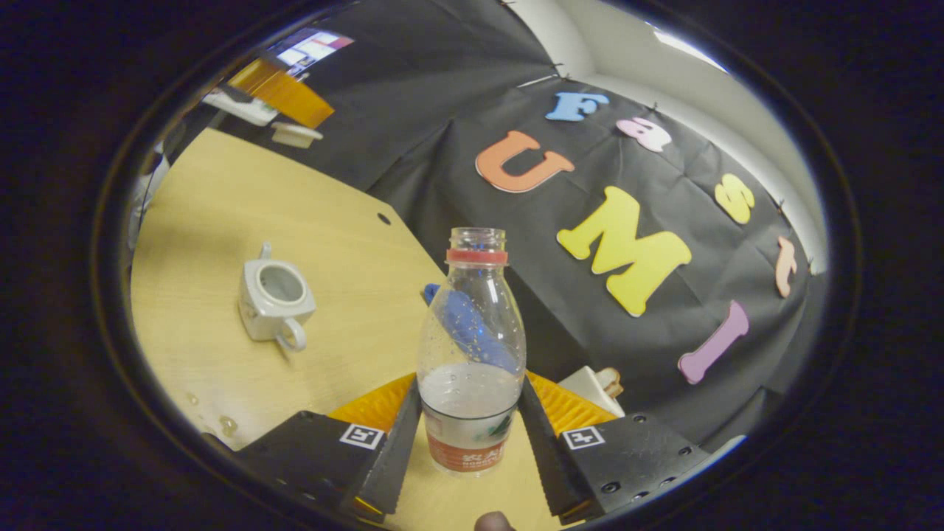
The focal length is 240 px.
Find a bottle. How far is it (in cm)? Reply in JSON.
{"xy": [470, 367], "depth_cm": 10.4}
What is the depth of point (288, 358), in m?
0.154
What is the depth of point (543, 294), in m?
0.669
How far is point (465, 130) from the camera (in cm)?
69.8
